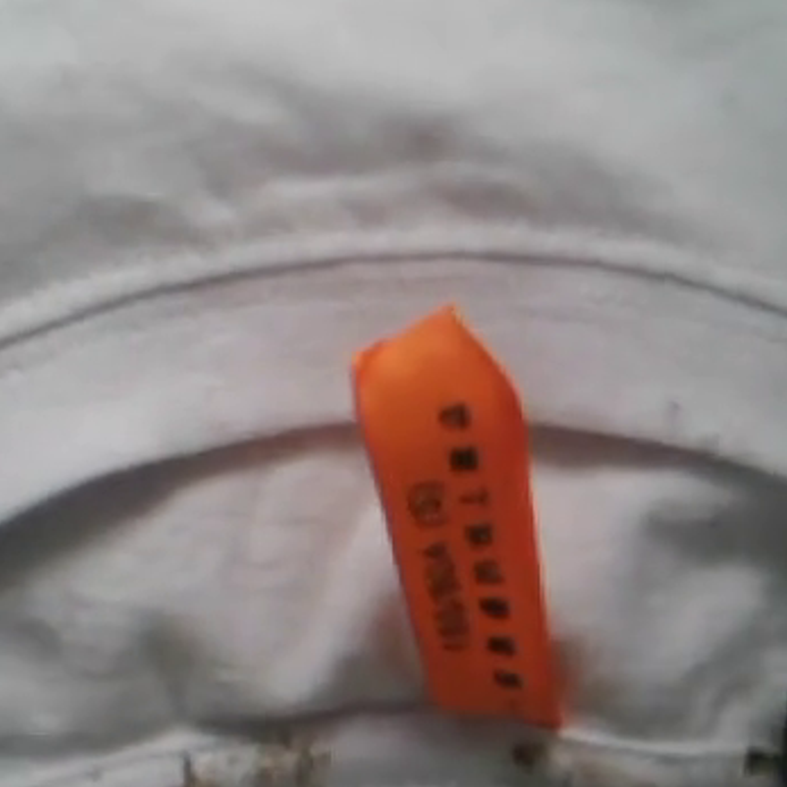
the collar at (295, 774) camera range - 0.124 meters
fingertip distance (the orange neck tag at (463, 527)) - 0.028 meters
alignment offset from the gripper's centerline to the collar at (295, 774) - 0.006 meters left / 0.010 meters down
